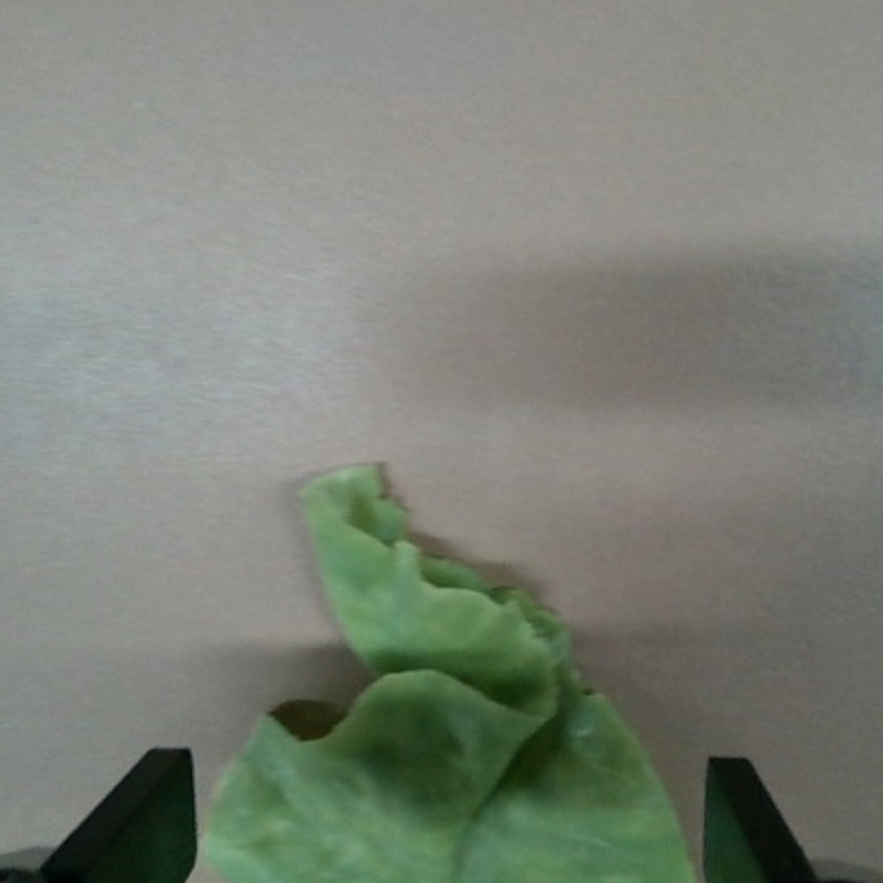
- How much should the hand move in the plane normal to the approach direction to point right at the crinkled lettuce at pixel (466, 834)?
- right by 0.1 cm / down by 2.3 cm
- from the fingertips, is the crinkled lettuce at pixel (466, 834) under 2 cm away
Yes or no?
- no
